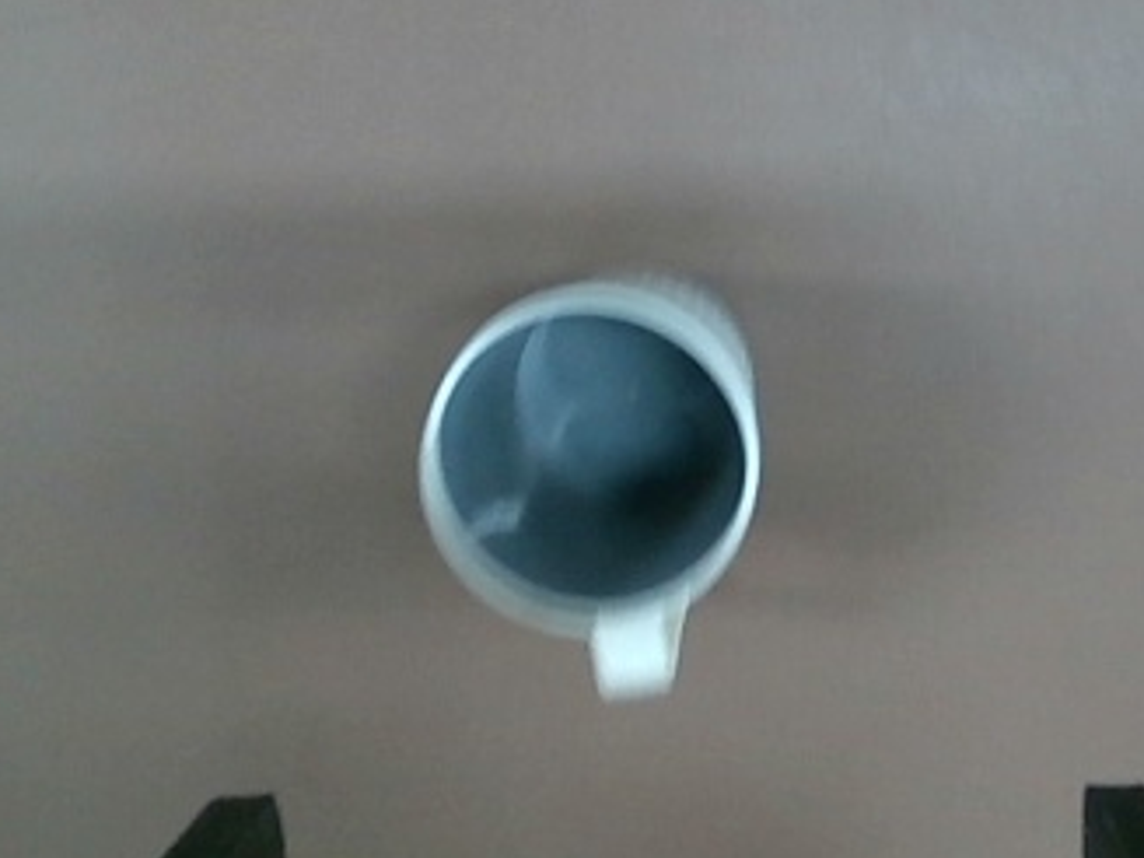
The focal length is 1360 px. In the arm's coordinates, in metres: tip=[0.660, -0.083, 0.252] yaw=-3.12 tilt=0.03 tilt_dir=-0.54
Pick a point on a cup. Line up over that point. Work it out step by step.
Cup: at (592, 429)
Going straight down, the gripper lands at: (752, 428)
Gap right in the image ≈ -0.049 m
Gap up in the image ≈ 0.001 m
Image right, in the arm's axes = (cos(yaw), sin(yaw)) = (cos(-3.12), sin(-3.12)) = (-1.000, -0.022)
Image up, in the arm's axes = (-sin(yaw), cos(yaw)) = (0.022, -1.000)
Move = gap right × image right + gap up × image up = -0.049 × (-1.000, -0.022) + 0.001 × (0.022, -1.000) = (0.049, 0.000) m
Goal = tip + move = (0.660, -0.083) + (0.049, 0.000) = (0.709, -0.083) m
Length of the move = √(0.049² + 0.000²) = 0.049 m
Lined up to begin with (within 0.02 m)? 0.049 ≥ 0.02, so no
